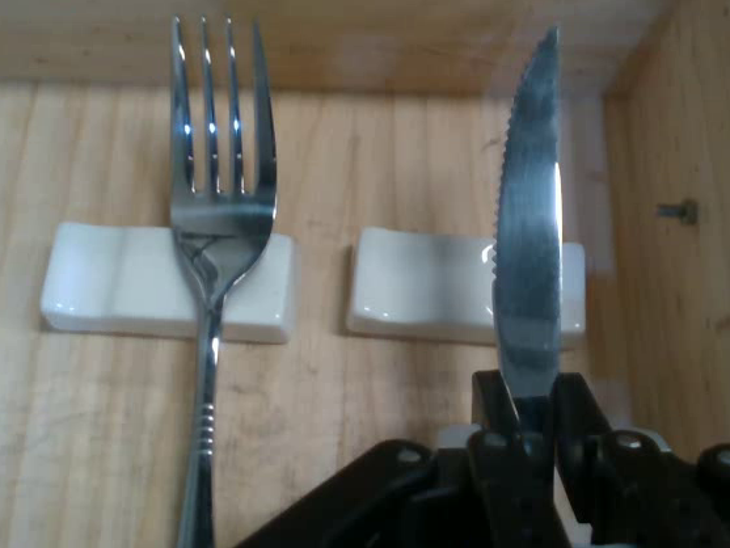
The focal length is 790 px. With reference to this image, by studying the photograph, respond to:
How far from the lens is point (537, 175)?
175 millimetres

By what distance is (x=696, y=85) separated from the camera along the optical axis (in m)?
0.228

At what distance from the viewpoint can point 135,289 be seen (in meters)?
0.248

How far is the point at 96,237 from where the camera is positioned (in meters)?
0.253

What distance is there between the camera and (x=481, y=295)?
0.248m

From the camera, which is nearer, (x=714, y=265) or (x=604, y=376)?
(x=714, y=265)

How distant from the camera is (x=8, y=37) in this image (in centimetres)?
27.1

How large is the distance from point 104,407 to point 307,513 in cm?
15.0

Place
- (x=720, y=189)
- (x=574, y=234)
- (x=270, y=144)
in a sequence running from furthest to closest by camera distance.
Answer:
(x=574, y=234), (x=270, y=144), (x=720, y=189)

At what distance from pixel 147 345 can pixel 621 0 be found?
0.184m

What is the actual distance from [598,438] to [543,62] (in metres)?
0.083

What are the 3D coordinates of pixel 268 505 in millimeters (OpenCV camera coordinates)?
(-29, 70, 238)

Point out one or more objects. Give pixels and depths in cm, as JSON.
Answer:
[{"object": "steel fork", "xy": [212, 275], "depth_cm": 24.4}, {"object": "steel knife", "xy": [530, 269], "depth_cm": 17.8}]

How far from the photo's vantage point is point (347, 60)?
0.278 metres

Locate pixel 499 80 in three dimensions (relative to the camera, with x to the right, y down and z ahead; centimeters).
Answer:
(4.9, -7.0, 28.6)

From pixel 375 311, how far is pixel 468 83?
97 millimetres

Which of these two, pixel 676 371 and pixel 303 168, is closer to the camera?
pixel 676 371

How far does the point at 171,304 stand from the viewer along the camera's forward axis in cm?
24.6
